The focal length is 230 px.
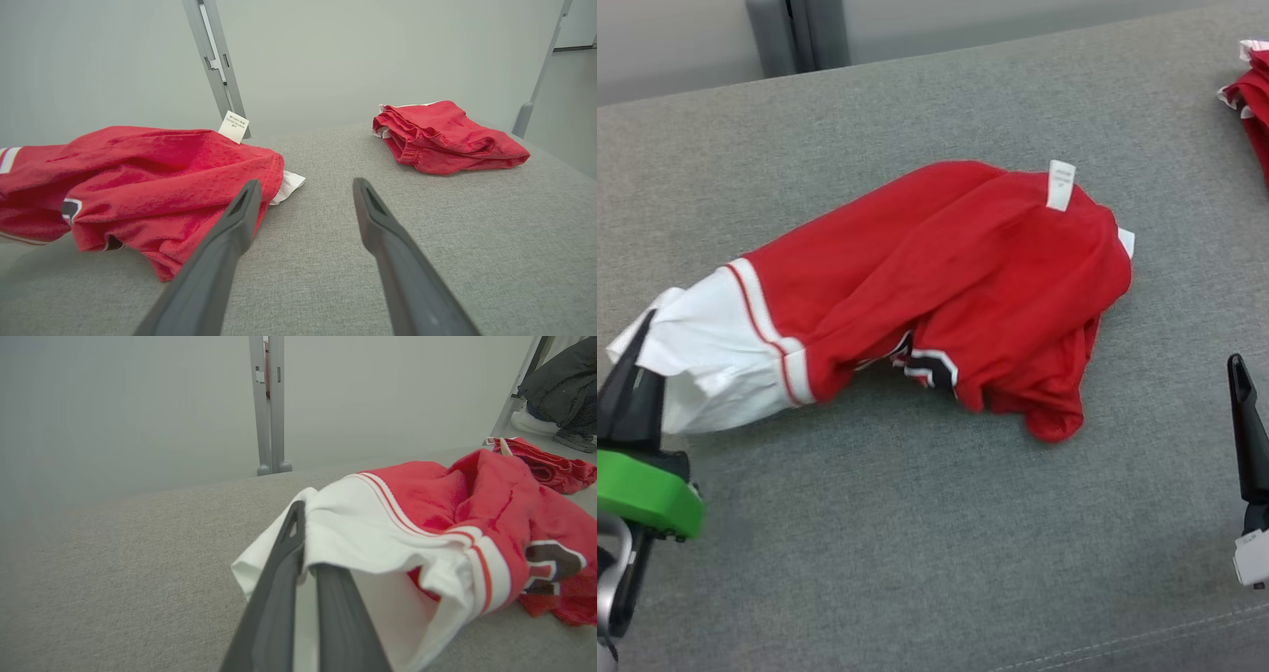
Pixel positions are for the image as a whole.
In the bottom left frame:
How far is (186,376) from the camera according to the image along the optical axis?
0.502 m

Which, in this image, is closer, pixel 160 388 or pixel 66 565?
pixel 66 565

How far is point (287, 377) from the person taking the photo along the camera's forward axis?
577 millimetres

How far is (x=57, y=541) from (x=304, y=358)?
0.588 metres

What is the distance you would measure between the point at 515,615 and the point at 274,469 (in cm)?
61.4

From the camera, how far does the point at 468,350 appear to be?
0.711 metres

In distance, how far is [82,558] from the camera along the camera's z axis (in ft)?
0.732

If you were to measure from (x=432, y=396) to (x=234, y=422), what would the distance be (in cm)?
66.5

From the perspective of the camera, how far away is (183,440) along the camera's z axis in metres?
0.571

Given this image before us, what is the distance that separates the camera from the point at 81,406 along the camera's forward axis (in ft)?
1.517

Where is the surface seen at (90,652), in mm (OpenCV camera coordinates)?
(-149, 112, 153)

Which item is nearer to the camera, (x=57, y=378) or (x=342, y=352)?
(x=57, y=378)

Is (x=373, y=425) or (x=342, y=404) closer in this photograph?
(x=342, y=404)

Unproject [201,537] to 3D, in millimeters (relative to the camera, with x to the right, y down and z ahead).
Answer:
(-104, 45, 248)

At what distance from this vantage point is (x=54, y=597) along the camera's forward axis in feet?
0.612

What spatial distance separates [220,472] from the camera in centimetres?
65.3

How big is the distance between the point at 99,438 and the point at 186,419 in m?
0.197

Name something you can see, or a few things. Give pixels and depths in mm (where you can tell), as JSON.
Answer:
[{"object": "grey post", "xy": [278, 410], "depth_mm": 616}, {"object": "garment", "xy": [420, 522]}]
